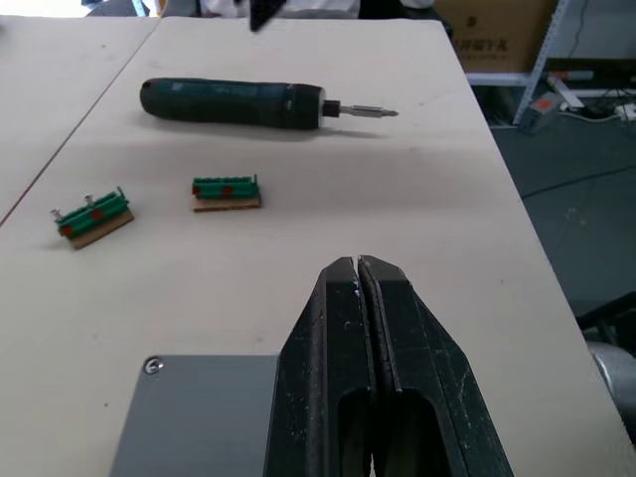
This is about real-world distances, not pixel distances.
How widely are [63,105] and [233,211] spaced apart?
9.77 inches

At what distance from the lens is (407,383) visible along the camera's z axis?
2.30 inches

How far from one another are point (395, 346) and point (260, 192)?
9.87 inches

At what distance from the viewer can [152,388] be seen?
14.8cm

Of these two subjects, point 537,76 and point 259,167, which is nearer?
point 259,167

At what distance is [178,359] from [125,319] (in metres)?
0.093

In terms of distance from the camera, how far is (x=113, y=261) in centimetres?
25.8

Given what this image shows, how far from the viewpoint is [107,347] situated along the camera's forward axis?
21.7 centimetres

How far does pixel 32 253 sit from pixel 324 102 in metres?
0.252

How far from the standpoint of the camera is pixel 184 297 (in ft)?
0.785

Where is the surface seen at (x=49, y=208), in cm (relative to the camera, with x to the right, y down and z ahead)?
(-20.1, -2.1, 29.1)

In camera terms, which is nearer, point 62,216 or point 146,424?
point 146,424

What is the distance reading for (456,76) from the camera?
44.4 centimetres

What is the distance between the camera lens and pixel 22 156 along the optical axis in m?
0.334

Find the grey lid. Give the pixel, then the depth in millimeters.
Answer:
(190,418), 141 millimeters

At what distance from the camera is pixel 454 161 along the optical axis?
33.4 centimetres

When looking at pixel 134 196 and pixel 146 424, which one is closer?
pixel 146 424

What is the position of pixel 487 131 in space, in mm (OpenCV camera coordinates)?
(159, -99, 367)
